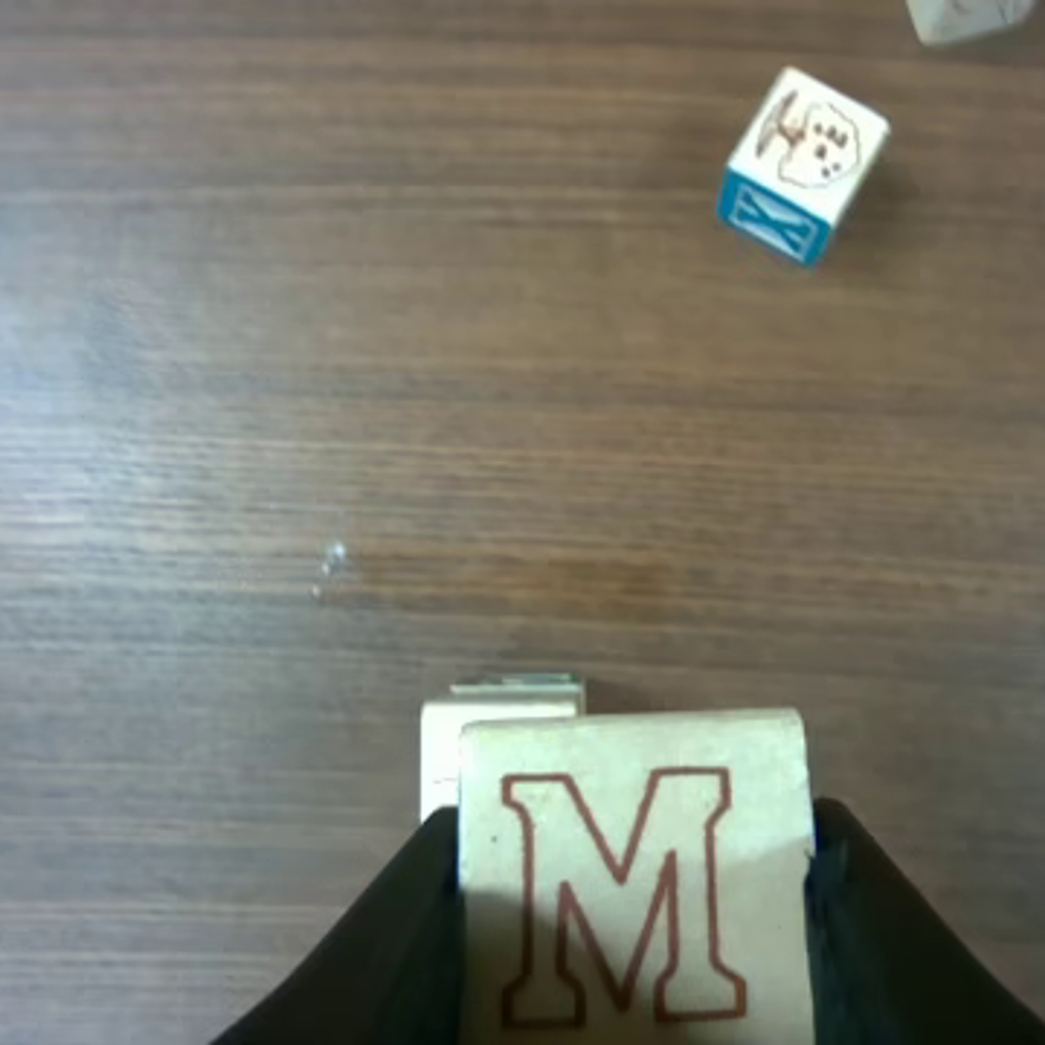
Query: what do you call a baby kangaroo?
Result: a joey
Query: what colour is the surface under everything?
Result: brown
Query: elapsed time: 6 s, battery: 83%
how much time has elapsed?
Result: 6 seconds have elapsed.
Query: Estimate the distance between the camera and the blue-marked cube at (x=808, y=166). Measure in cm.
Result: 22.5 cm.
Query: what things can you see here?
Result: toy blocks, dark gripper fingers, a wooden surface
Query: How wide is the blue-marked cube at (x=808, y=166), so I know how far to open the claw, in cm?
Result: 3.0 cm.
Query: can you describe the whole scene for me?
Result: a dark gripper is holding a pale block with a big letter m outlined on it, above a brown wood-grain surface. another pale block is partly hidden behind it, and a block with a drawing on top sits further off. one more block is cut off at the top right corner.
